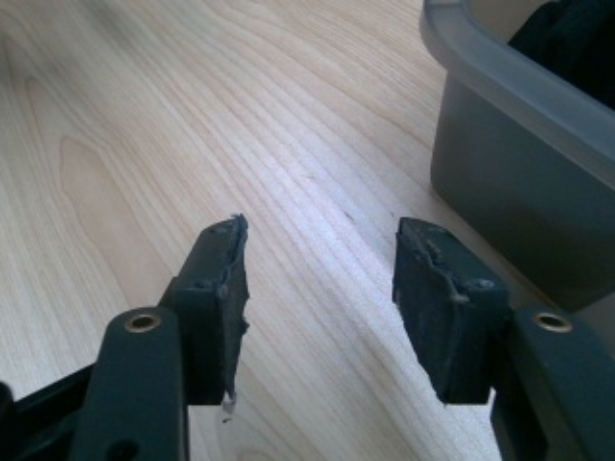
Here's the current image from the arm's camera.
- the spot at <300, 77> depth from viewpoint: 8.1in.
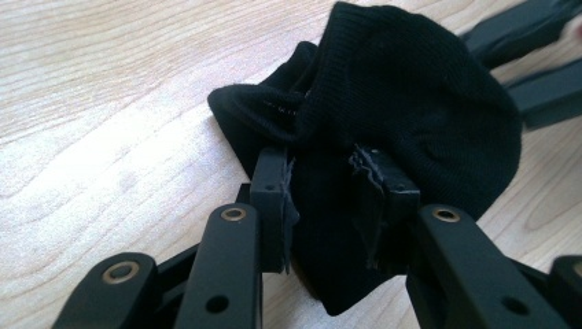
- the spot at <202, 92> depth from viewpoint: 4.4in.
